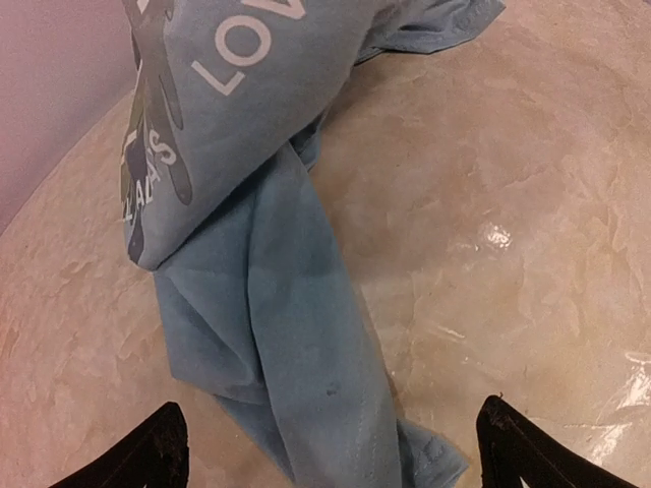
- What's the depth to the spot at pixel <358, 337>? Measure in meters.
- 0.16 m.
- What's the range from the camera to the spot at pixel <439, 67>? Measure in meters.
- 0.25 m.
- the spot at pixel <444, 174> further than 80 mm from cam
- Yes.
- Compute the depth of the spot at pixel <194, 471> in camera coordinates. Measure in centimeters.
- 8 cm.
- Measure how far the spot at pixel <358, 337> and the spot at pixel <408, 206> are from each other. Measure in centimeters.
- 8 cm.
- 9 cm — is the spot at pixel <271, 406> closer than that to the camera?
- No.
